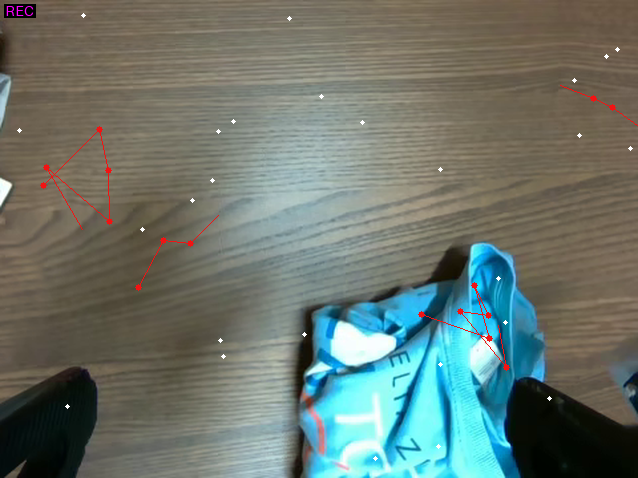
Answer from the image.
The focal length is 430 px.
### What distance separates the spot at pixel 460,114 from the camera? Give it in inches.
~15.4 in

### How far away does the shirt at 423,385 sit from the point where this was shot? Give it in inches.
~12.9 in

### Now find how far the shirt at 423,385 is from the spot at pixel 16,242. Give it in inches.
~12.9 in

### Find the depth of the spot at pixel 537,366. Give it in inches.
~13.7 in

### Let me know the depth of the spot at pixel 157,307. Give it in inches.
~13.5 in

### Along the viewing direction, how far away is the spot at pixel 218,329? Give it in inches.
~13.9 in

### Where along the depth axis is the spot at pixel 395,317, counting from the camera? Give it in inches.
~14.1 in

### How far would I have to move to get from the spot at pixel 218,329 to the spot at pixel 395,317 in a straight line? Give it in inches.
~5.8 in

